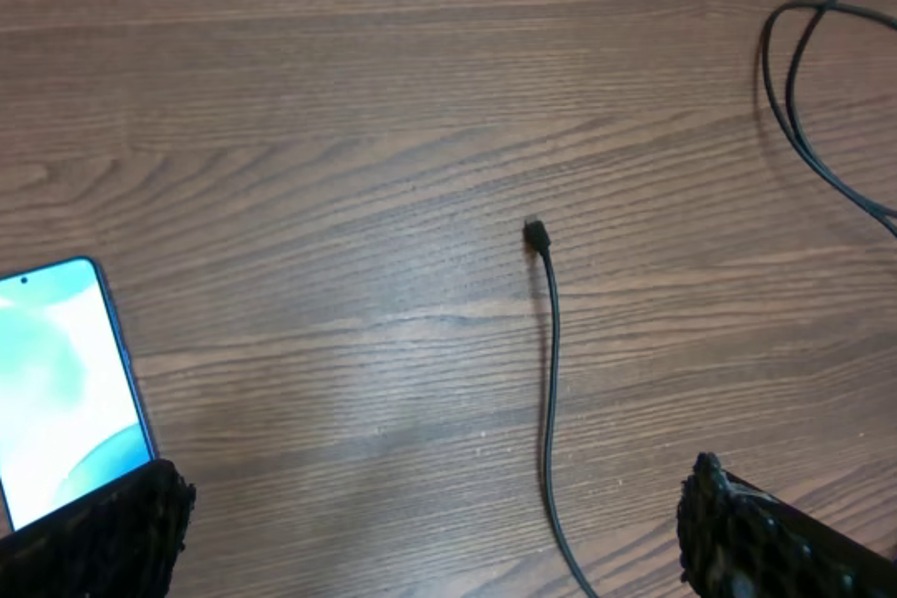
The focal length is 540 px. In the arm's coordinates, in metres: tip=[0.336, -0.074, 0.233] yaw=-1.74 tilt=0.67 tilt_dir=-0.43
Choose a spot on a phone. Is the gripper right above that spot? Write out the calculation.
Phone: pixel (65, 426)
Where the gripper would land: (361, 427)
Offset right in the picture ≈ -0.159 m
Offset up in the picture ≈ 0.000 m
Picture right, in the arm's axes = (cos(yaw), sin(yaw)) = (cos(-1.74), sin(-1.74)) = (-0.168, -0.986)
Picture up, in the arm's axes = (-sin(yaw), cos(yaw)) = (0.986, -0.168)
Move = offset right × picture right + offset up × picture up = -0.159 × (-0.168, -0.986) + 0.000 × (0.986, -0.168) = (0.027, 0.157) m
New position = tip + move = (0.336, -0.074) + (0.027, 0.157) = (0.363, 0.083) m
Distance to move = √(0.027² + 0.157²) = 0.159 m
Lined up (within 0.02 m)? 0.159 ≥ 0.02, so no
